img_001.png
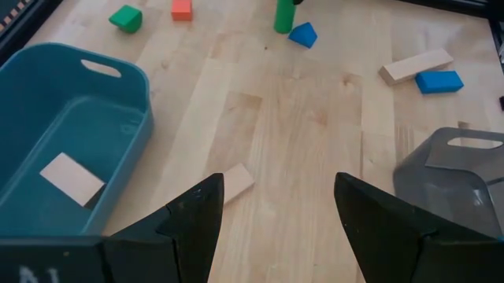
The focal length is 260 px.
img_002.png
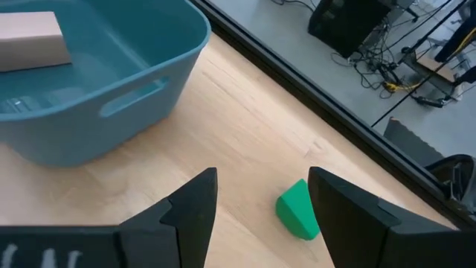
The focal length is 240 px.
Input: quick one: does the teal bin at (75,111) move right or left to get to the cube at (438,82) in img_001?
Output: Right.
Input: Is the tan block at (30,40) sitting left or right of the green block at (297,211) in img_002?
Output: Left.
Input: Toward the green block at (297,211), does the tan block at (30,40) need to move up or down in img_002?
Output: Down.
